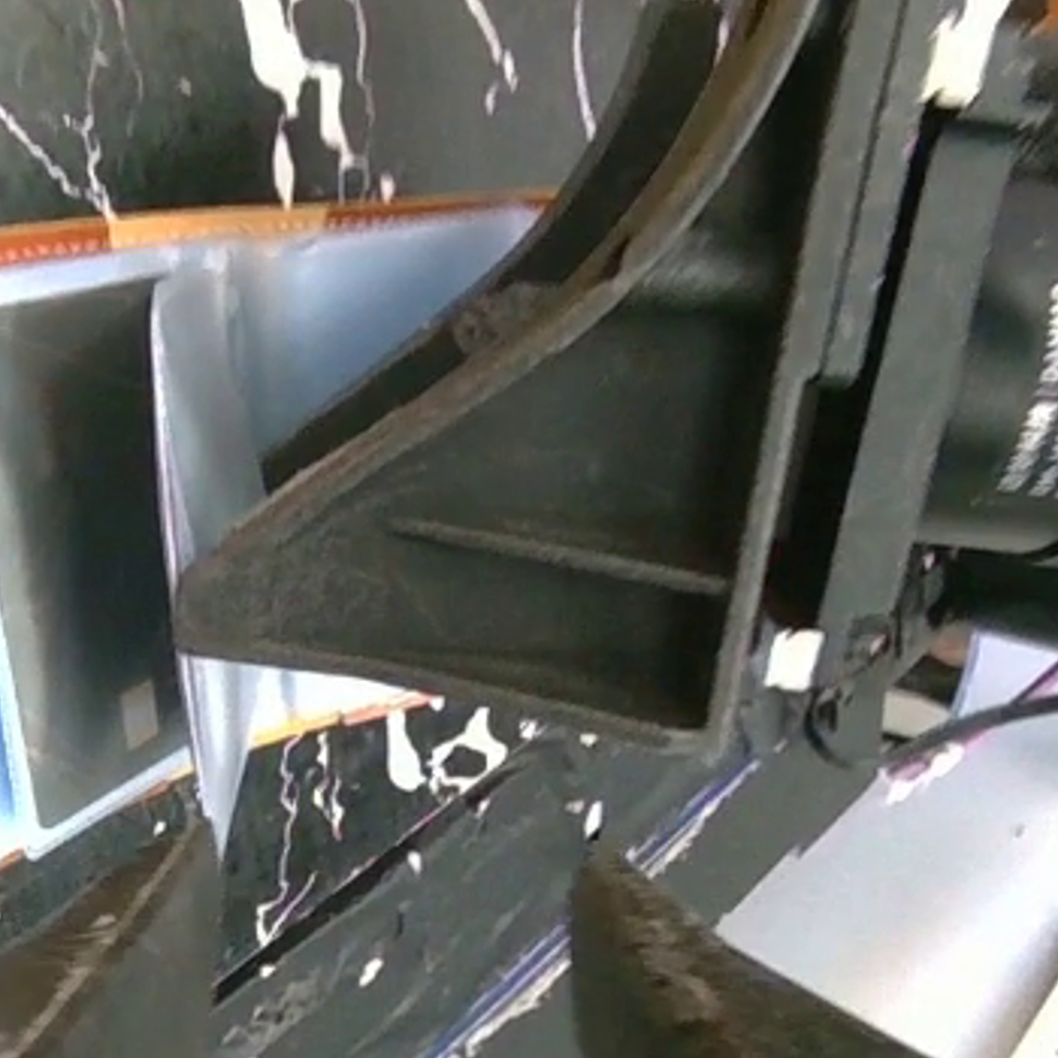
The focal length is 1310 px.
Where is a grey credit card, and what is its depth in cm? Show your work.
Location: (46, 367)
Edge pixels: (49, 300), (84, 809)
Size in the image = sqrt((84 - 49)^2 + (809 - 300)^2) = 510 px
Actual size: about 8.6 cm
Distance = focal length * actual size / size in the image = 1310 * 8.6 / 510 = 22.1 cm
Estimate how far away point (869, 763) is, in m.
0.516
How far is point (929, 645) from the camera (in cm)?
51.9
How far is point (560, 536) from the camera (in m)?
0.181
